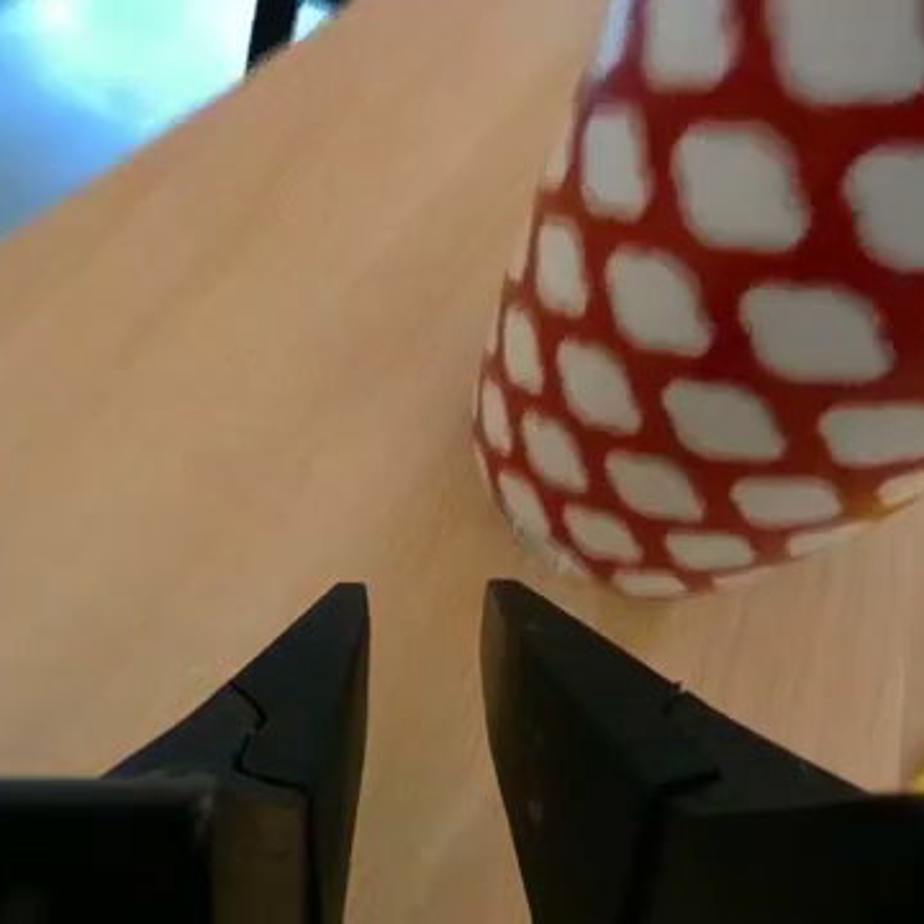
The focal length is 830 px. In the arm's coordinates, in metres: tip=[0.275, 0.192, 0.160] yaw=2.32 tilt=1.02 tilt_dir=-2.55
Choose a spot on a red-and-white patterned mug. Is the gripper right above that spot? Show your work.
Red-and-white patterned mug: at (832, 286)
Where the gripper would land: (371, 690)
Offset right in the picture ≈ 0.028 m
Offset up in the picture ≈ 0.015 m
Picture right, in the arm's axes = (cos(yaw), sin(yaw)) = (cos(2.32), sin(2.32)) = (-0.681, 0.732)
Picture up, in the arm's axes = (-sin(yaw), cos(yaw)) = (-0.732, -0.681)
Move = offset right × picture right + offset up × picture up = 0.028 × (-0.681, 0.732) + 0.015 × (-0.732, -0.681) = (-0.030, 0.010) m
New position = tip + move = (0.275, 0.192) + (-0.030, 0.010) = (0.245, 0.202) m
Length of the move = √((-0.030)² + 0.010²) = 0.032 m
Lined up (within 0.02 m)? 0.032 ≥ 0.02, so no
